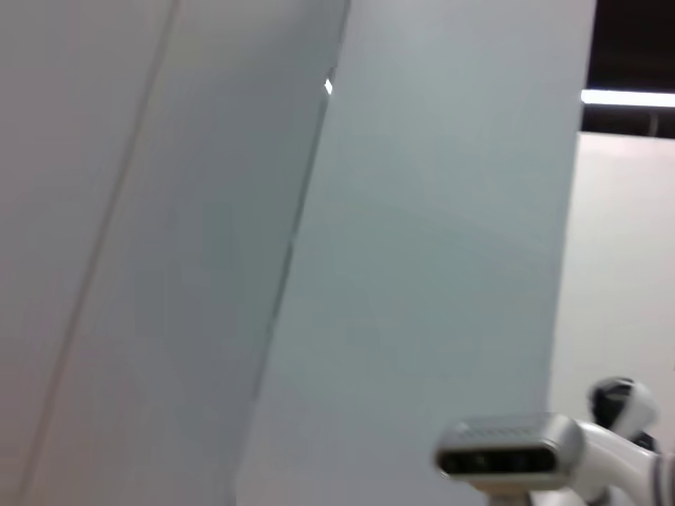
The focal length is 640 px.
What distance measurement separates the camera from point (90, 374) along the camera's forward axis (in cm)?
56.4

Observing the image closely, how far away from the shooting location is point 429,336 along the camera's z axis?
89.7cm

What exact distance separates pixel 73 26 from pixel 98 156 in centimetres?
10.1

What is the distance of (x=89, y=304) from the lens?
1.797ft

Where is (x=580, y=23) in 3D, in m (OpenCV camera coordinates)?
(0.384, -0.356, 0.996)

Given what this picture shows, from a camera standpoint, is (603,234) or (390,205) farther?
(603,234)

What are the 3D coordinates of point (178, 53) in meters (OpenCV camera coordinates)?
(-0.144, -0.193, 0.615)

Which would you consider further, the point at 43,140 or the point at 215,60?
the point at 215,60

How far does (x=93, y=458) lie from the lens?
587 mm

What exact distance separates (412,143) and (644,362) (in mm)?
1572

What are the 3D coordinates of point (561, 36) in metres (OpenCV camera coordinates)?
(0.353, -0.336, 0.992)

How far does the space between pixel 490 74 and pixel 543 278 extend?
322 millimetres

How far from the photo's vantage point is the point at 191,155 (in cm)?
66.2

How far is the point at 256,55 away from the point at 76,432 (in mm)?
461

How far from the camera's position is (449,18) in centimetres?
100.6

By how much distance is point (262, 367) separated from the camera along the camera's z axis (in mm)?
897

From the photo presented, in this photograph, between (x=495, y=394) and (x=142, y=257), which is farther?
(x=495, y=394)

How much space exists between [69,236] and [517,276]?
0.620 m

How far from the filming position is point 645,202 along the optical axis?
2.279m

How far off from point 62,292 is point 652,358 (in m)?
2.083

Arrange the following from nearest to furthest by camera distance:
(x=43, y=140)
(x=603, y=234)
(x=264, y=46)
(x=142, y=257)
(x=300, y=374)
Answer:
(x=43, y=140) → (x=142, y=257) → (x=264, y=46) → (x=300, y=374) → (x=603, y=234)

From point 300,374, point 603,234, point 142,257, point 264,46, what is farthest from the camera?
point 603,234

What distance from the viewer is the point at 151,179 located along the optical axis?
0.604 m
